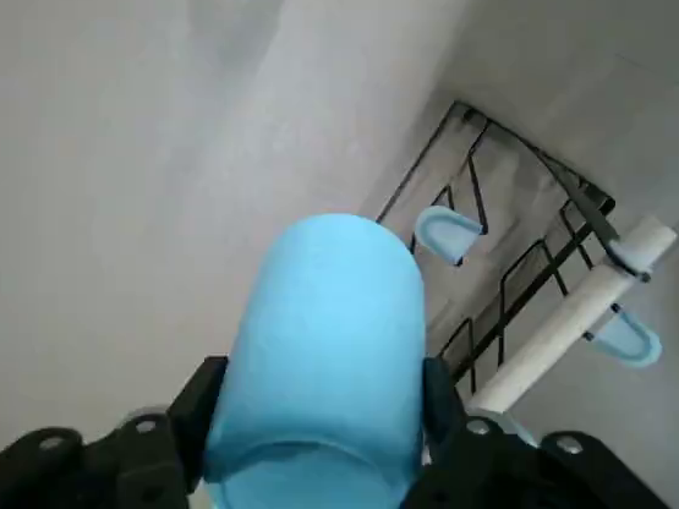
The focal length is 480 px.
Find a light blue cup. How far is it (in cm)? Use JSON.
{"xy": [317, 423], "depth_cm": 10.4}
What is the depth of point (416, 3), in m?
0.311
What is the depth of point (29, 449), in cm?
9.5
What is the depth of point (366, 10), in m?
0.316
